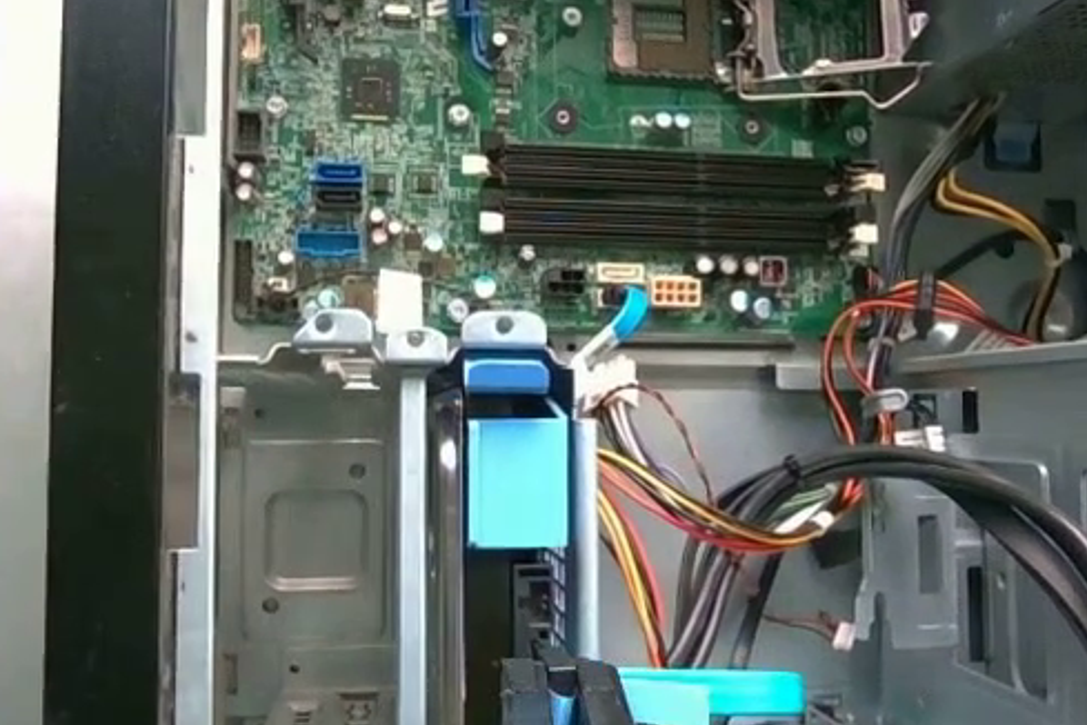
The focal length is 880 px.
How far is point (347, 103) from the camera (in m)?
0.32
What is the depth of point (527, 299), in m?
0.32
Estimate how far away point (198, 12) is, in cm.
16.5
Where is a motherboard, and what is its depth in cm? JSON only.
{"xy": [536, 52], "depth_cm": 33.1}
